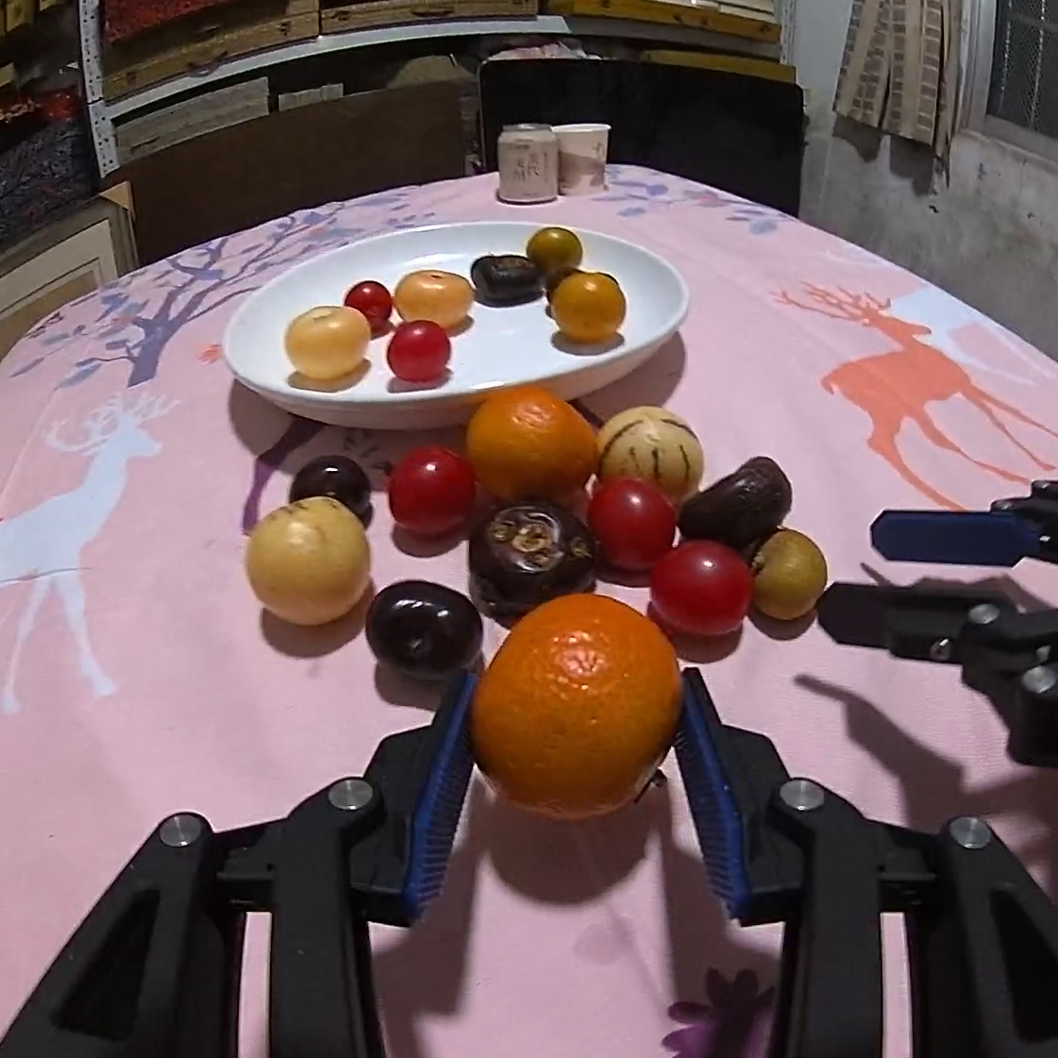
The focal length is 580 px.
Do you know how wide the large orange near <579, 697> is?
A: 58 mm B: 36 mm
B: 36 mm
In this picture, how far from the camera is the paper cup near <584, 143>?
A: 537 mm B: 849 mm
A: 537 mm
